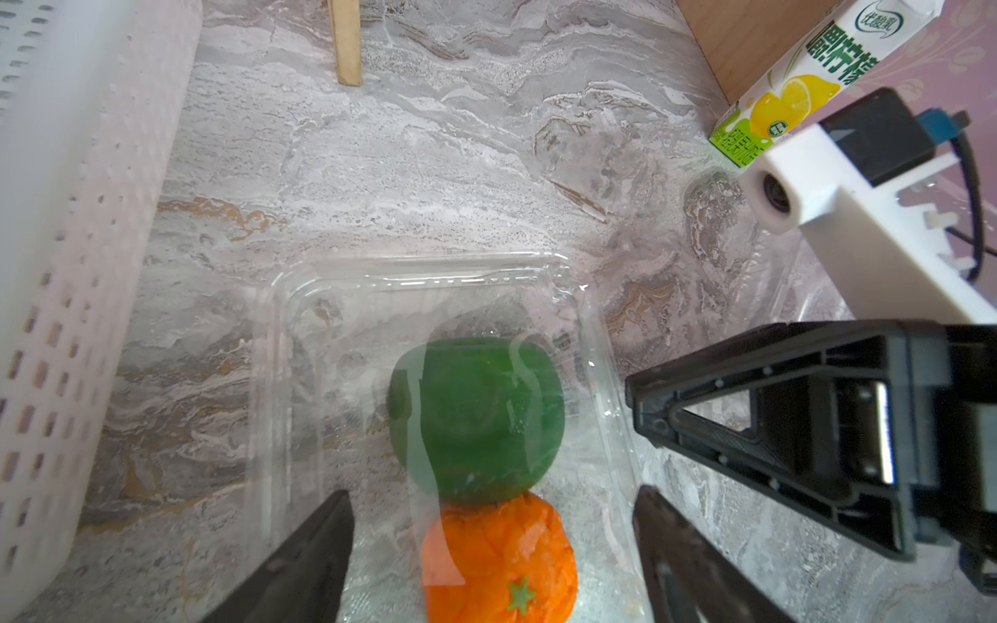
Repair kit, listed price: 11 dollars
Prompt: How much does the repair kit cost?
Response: The repair kit costs 11 dollars.

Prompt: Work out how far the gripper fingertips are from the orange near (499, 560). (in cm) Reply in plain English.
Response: I estimate 5.9 cm.

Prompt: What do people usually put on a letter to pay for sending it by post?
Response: They usually put a postage stamp on it.

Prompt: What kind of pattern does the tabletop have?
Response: It has a marble-like pattern of wavy streaks.

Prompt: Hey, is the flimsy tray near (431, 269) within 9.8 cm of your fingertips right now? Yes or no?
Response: no

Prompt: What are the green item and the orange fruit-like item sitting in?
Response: They are in a clear plastic container.

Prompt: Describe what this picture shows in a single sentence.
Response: A clear plastic container holding a green item and an orange fruit-like item sits on a marbled surface, with a white basket, a drink carton and robot parts around it.

